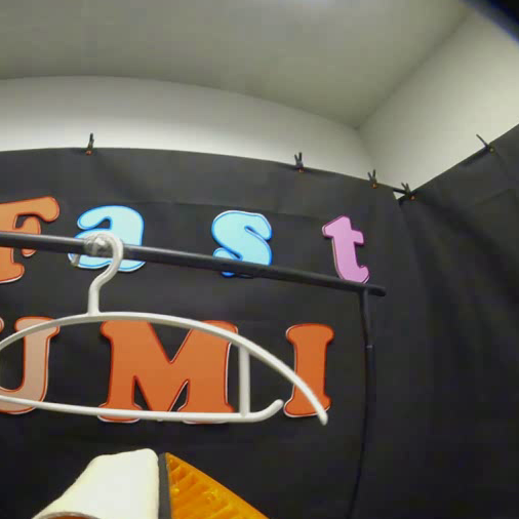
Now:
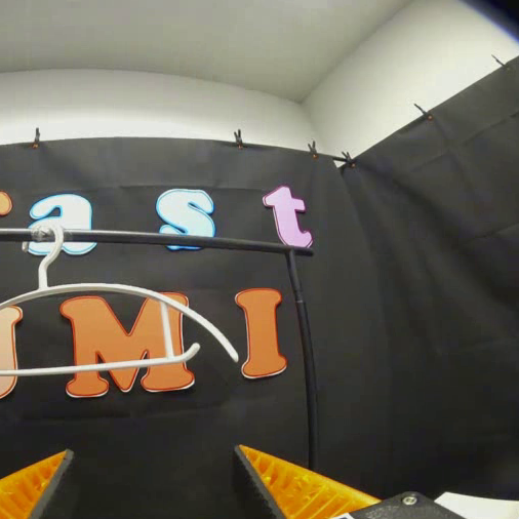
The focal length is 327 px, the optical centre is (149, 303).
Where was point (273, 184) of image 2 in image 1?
[333, 213]
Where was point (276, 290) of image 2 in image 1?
[329, 327]
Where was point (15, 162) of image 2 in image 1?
[67, 167]
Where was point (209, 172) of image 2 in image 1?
[268, 196]
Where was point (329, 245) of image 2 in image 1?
[385, 282]
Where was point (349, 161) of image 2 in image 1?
[408, 193]
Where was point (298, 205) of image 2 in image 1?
[358, 237]
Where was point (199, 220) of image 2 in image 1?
[255, 245]
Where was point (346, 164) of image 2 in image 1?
[405, 196]
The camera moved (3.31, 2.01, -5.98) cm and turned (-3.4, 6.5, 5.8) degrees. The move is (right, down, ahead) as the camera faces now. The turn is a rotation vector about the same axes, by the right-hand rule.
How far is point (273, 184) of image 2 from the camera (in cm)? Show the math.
In image 1: (333, 213)
Lens distortion: too large to triangulate
Depth by eye ≈ 115.5 cm
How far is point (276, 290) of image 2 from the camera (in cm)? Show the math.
In image 1: (329, 327)
Lens distortion: too large to triangulate
Depth by eye ≈ 103.2 cm
